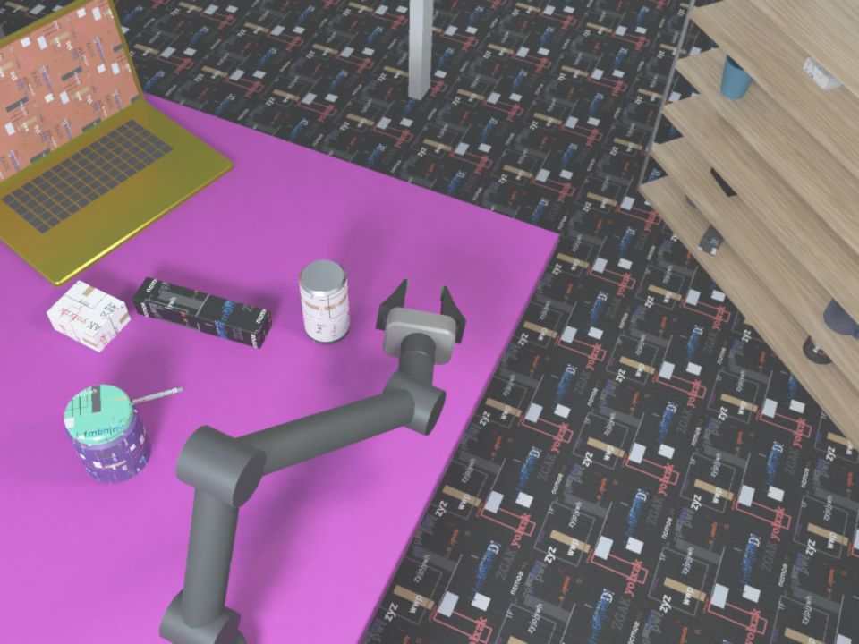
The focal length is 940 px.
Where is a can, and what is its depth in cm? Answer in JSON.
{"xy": [325, 301], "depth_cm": 128.3}
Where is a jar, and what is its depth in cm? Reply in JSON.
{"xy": [107, 433], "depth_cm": 114.0}
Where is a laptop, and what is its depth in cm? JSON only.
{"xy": [86, 144], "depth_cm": 159.0}
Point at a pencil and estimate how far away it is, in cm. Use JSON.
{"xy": [157, 395], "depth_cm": 130.0}
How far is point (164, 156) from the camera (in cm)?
157.7
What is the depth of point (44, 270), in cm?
142.1
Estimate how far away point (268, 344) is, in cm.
136.5
